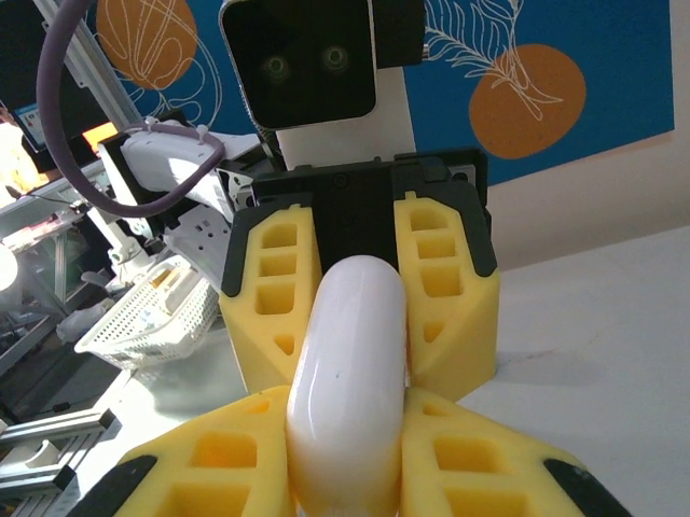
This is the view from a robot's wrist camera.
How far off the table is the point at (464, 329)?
34.7cm

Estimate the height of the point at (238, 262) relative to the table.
37.1cm

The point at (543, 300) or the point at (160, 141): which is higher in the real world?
the point at (160, 141)

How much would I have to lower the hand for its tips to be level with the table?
34.6cm

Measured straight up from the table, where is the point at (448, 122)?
25.1cm

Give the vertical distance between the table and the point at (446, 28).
37.7cm

